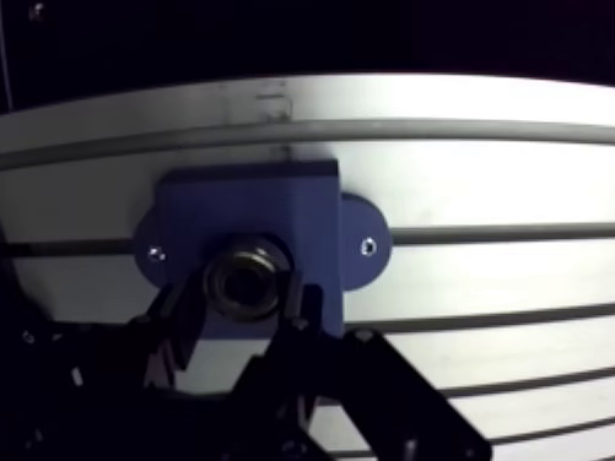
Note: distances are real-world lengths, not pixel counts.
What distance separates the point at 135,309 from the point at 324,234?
11.6cm

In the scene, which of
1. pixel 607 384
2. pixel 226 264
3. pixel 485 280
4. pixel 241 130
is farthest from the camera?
pixel 607 384

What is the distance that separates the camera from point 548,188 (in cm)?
20.1

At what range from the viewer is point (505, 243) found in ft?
0.698

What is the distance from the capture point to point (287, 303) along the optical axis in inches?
6.18

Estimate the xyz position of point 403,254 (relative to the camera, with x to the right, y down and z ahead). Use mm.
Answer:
(45, 11, 217)

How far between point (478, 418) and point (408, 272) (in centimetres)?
11.8

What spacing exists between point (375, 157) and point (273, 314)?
0.079 m

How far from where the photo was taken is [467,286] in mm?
222

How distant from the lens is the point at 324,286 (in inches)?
7.68

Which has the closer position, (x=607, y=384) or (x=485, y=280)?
(x=485, y=280)

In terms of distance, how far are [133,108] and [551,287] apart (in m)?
0.223

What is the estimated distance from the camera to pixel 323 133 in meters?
0.200

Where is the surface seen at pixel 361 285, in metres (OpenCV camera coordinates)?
(0.024, 0.025, 0.211)

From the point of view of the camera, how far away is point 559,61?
0.180 m

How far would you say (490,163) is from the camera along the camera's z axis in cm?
19.8

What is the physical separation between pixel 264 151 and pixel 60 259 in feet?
0.412

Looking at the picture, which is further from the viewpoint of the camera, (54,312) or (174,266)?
(54,312)

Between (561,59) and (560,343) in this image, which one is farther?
(560,343)

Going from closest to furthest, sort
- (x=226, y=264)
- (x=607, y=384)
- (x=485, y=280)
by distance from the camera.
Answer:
(x=226, y=264) → (x=485, y=280) → (x=607, y=384)

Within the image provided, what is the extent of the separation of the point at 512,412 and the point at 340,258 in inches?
6.56

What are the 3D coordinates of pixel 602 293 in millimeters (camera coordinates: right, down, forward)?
(162, 34, 221)

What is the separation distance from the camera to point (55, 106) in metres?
0.193
